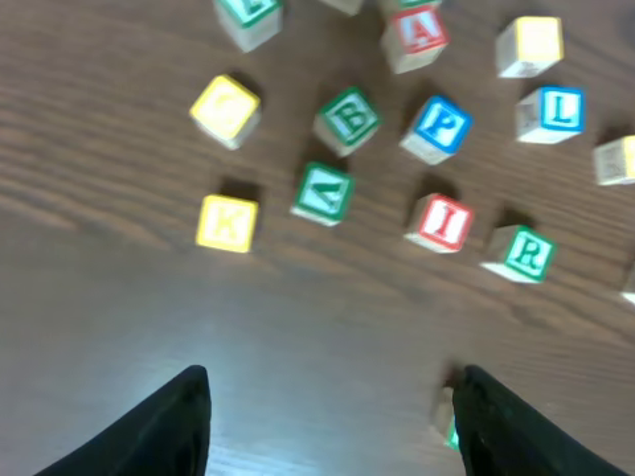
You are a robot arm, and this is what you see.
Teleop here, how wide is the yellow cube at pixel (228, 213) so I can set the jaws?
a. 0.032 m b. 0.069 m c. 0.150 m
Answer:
a
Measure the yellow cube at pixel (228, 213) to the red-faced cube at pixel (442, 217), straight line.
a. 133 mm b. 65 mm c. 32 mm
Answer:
a
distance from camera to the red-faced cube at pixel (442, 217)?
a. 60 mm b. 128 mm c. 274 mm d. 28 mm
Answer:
c
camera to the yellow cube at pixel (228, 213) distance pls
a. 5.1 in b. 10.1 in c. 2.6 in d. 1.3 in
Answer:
b
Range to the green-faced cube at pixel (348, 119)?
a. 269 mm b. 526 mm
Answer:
a
